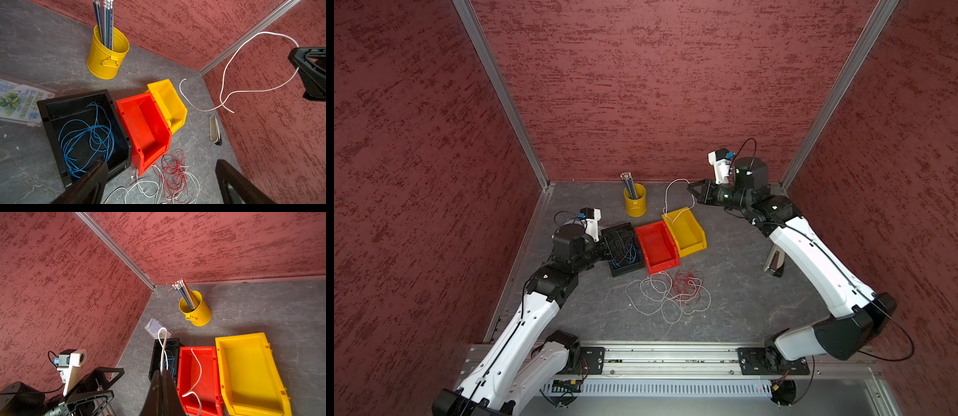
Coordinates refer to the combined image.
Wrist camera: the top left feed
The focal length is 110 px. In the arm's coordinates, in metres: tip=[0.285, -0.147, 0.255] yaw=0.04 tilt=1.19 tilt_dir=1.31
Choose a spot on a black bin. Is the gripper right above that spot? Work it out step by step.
Black bin: pixel (42, 109)
Spot straight below the gripper: (96, 180)
Gap right in the image ≈ -0.128 m
Gap up in the image ≈ 0.086 m
Image right, in the arm's axes = (cos(yaw), sin(yaw)) = (cos(0.04), sin(0.04)) = (0.999, 0.040)
Image up, in the arm's axes = (-sin(yaw), cos(yaw)) = (-0.040, 0.999)
Move = gap right · image right + gap up · image up = -0.128 · (0.999, 0.040) + 0.086 · (-0.040, 0.999) = (-0.131, 0.081) m
New position = tip + move = (0.285, -0.147) + (-0.131, 0.081) = (0.154, -0.066) m
Distance to move = √((-0.131)² + 0.081²) = 0.154 m
Lined up (within 0.02 m)? 0.154 ≥ 0.02, so no
